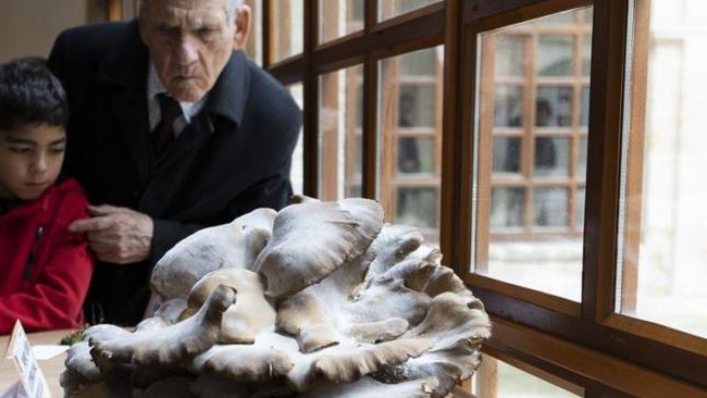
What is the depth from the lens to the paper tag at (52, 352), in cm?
162.0
